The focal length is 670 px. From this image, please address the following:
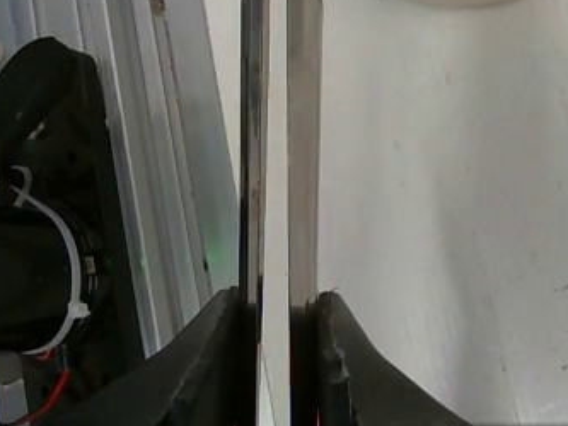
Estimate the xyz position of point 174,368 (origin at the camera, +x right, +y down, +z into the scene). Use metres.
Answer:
(-0.016, 0.023, 0.097)

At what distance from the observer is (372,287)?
22.9 centimetres

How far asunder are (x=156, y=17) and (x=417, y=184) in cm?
15.6

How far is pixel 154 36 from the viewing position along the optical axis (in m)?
0.31

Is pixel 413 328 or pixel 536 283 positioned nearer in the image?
pixel 536 283

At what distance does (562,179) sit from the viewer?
0.20 meters

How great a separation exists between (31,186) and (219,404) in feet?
0.78

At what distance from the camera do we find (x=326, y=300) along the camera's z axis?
135 mm

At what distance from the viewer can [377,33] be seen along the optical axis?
0.23 m

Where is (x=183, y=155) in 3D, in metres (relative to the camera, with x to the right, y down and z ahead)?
(-0.044, -0.025, 0.296)

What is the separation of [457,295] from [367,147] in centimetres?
6.0

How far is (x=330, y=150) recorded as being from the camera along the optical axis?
0.24 m

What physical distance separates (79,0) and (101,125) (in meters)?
0.07

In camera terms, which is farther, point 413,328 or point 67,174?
point 67,174

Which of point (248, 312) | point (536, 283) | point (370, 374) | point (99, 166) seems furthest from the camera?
point (99, 166)

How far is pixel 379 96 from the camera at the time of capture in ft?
0.76

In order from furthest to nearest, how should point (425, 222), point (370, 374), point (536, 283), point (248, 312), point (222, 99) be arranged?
1. point (222, 99)
2. point (425, 222)
3. point (536, 283)
4. point (248, 312)
5. point (370, 374)

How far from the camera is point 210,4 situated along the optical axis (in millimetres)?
273

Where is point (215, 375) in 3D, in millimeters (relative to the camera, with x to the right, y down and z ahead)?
(-10, 23, 96)

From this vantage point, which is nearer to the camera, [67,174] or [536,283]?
[536,283]

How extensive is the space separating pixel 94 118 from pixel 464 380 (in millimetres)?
192

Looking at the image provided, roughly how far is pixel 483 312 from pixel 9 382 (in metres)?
0.23

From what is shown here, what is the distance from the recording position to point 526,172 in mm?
203
